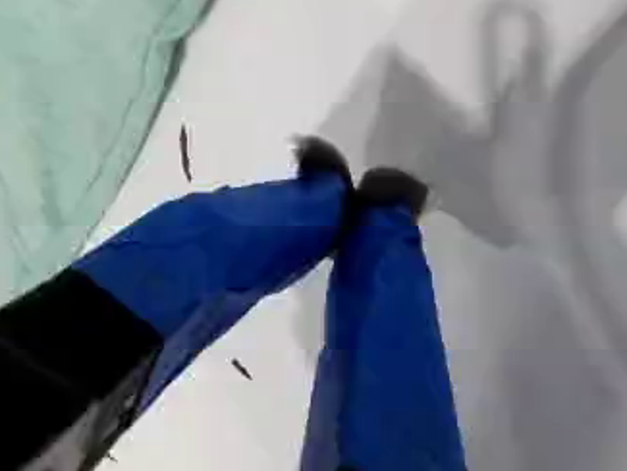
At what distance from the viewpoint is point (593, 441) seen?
165 mm

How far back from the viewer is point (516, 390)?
0.562 feet

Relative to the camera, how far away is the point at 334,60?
0.167m

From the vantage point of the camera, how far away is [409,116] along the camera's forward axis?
0.161 m

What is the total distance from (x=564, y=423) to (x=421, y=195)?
0.159 ft

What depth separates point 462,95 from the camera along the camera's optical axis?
153mm

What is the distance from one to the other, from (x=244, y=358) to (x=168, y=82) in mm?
67

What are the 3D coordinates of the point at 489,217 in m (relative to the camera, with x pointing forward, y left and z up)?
(0.160, -0.030, 0.003)

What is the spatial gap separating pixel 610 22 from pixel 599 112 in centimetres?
1.3

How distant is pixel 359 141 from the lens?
0.557ft

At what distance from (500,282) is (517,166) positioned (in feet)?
0.074

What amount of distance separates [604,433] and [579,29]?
0.070m

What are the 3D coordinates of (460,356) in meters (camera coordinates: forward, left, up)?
(0.176, -0.028, -0.023)

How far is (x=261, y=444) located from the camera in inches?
8.96

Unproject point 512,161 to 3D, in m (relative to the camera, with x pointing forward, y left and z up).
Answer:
(0.152, -0.032, 0.012)

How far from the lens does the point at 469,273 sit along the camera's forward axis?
167 millimetres

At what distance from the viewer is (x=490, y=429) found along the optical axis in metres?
0.179

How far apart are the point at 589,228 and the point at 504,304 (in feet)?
0.076
